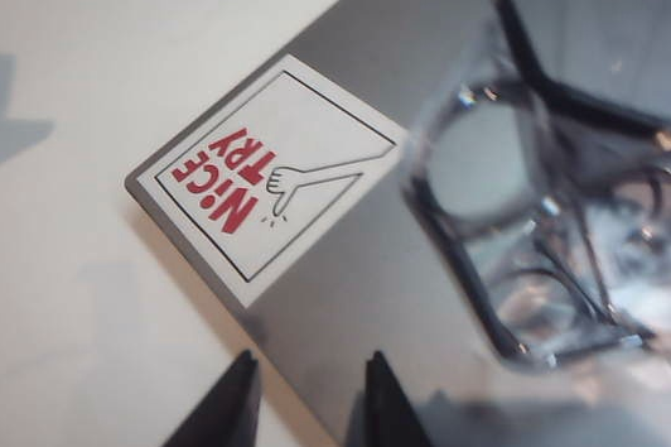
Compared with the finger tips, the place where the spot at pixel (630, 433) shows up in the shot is lower.
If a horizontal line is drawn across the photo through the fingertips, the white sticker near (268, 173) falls above it.
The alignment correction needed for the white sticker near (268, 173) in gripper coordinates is 3 centimetres left and 5 centimetres down.
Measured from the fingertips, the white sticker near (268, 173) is 15 centimetres away.
